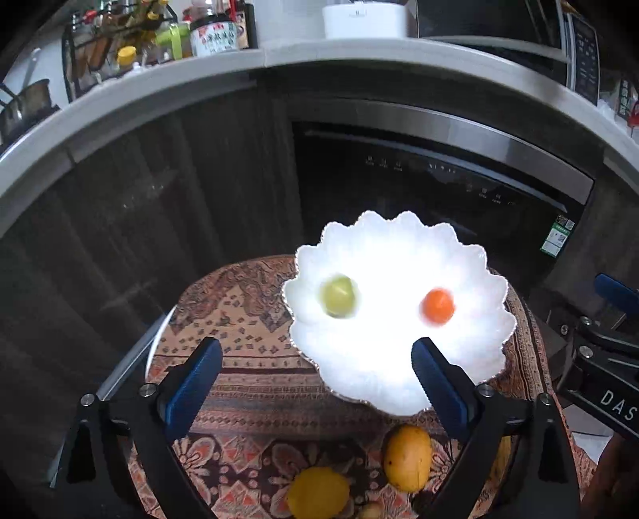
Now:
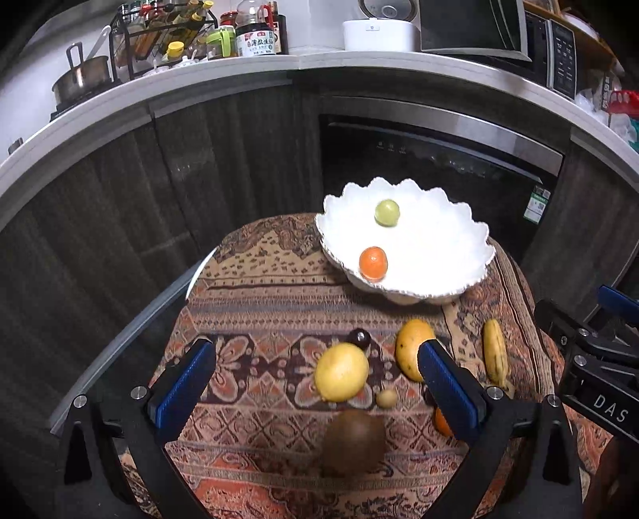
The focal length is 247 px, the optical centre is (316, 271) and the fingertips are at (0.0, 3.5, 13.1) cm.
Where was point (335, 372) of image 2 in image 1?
[308, 505]
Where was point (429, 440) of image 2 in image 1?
out of view
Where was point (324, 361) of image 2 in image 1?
[296, 490]
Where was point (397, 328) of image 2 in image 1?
[388, 429]
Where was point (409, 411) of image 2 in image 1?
[394, 518]
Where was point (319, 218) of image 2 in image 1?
[288, 283]
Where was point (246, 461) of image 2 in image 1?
out of view
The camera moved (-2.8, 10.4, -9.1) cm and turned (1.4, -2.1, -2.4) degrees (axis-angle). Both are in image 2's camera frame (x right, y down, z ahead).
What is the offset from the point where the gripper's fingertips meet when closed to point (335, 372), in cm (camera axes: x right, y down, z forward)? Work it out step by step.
In image 1: (308, 505)
Lens distortion: too large to triangulate
Depth by eye ~ 22.0 cm
Right of the camera ~ 1.8 cm
Down from the camera ~ 9.6 cm
Offset = (right, down, depth) - fingertips = (1.8, 9.6, 22.0) - (0.0, 3.5, 13.1) = (1.8, 6.1, 8.9) cm
Is that point where the fingertips would close? no
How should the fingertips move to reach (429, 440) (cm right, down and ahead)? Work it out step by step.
In image 1: out of view, so can't triangulate
Depth by eye ~ 19.4 cm
Right of the camera ~ 12.0 cm
Down from the camera ~ 17.8 cm
Offset = (right, down, depth) - fingertips = (12.0, 17.8, 19.4) - (0.0, 3.5, 13.1) = (12.0, 14.3, 6.3) cm
Is that point where the fingertips would close? no
